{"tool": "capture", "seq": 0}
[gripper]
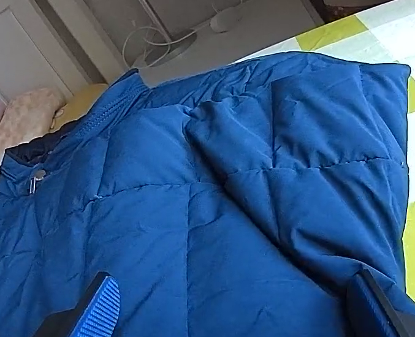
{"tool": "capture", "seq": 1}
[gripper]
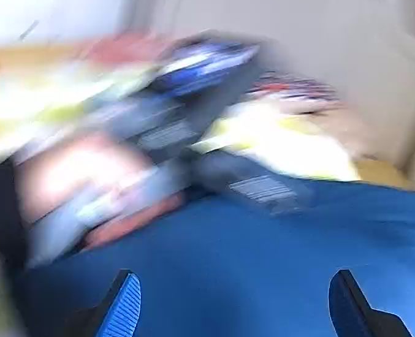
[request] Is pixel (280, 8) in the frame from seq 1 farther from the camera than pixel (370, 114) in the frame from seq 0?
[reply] yes
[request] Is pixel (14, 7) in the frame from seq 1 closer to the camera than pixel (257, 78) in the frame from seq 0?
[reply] no
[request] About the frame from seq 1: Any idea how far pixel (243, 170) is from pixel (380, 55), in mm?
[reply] 1112mm
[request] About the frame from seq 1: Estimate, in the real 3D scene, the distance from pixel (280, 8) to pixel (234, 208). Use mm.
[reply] 1387mm
